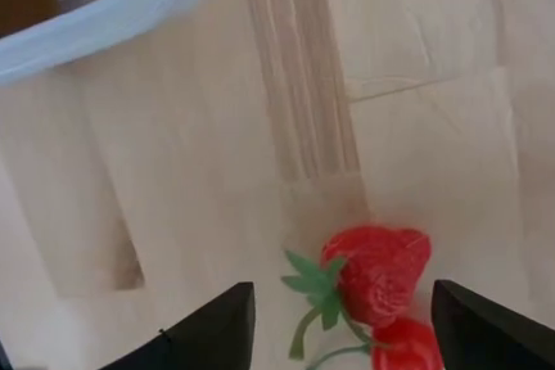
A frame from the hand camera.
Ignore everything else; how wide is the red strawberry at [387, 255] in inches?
1.2
